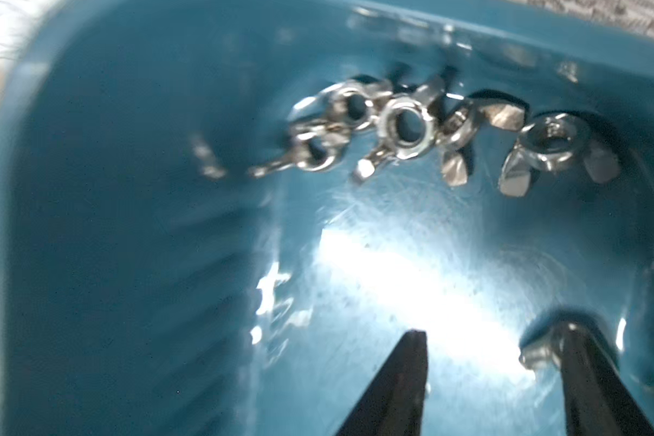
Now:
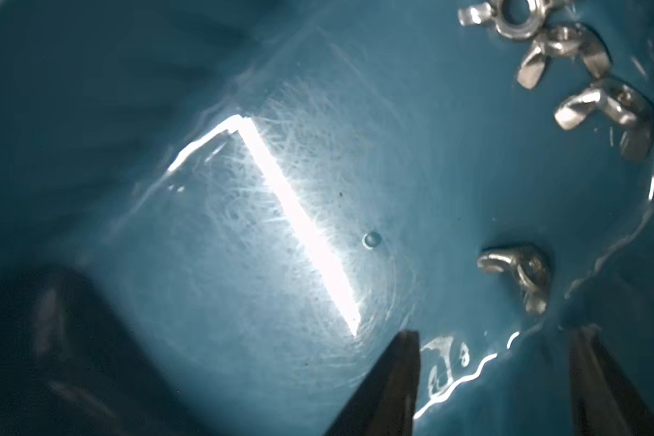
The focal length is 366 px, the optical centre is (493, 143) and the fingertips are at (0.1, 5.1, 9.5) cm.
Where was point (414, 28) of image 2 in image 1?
[344, 199]
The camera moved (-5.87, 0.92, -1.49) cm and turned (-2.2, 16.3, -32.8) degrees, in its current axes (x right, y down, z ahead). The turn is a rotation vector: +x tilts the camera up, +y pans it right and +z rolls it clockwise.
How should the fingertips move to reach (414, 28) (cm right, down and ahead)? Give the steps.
Same point in image 1: (344, 199)
Lens distortion: small
Corrected for the turn = (344, 199) rotated by (2.2, -16.3, 32.8) degrees = (204, 55)
Parallax in x = 204 − 414 = -210 px
Pixels from centre = 204 − 493 = -289 px
Depth = (focal length × move right − pixels from centre × move ahead) / parallax = (366 × (-5.87) − (-289) × (-1.49)) / (-210) = (-2148.42 − 430.61) / (-210) = -2579.03 / (-210) = 12.3 cm
Right of the camera ≈ -2.7 cm
Down from the camera ≈ -3.6 cm
Offset = (right, down, depth) − fingertips = (-2.7, -3.6, 12.3) − (0.1, 5.1, 9.5) = (-2.8, -8.7, 2.8) cm
Is that point where the fingertips would close? no
